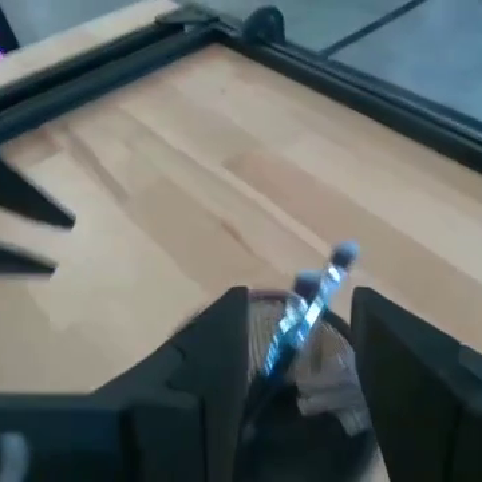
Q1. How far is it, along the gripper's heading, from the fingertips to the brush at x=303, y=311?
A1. 6.1 centimetres.

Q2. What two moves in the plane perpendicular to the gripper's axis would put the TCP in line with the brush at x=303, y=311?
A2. Right 0.6 centimetres, then down 3.5 centimetres.

